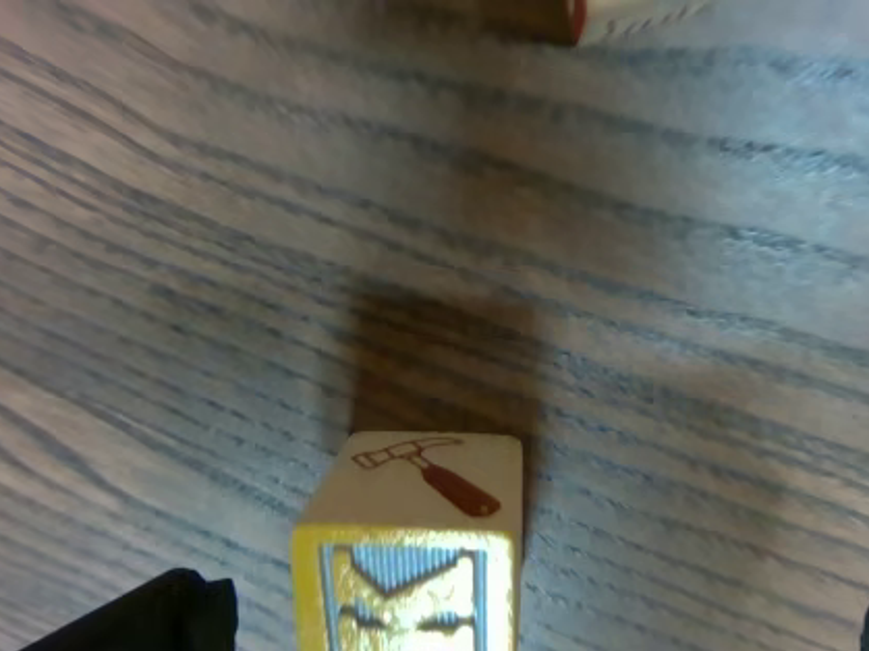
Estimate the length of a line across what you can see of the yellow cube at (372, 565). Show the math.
Actual size ~ 3.0 cm
Edges: (293, 563), (516, 570)
Size in the image = sqrt((516 - 293)**2 + (570 - 563)**2) = 223 px
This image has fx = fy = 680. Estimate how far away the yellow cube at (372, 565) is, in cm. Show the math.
Distance from the camera = focal length * actual size / size in the image = 680 * 3.0 / 223 = 9.1 cm
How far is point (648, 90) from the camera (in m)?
0.098
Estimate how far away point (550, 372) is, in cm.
11.2
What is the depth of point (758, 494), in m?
0.118
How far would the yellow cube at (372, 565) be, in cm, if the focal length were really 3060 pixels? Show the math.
Distance from the camera = focal length * actual size / size in the image = 3060 * 3.0 / 223 = 41.2 cm
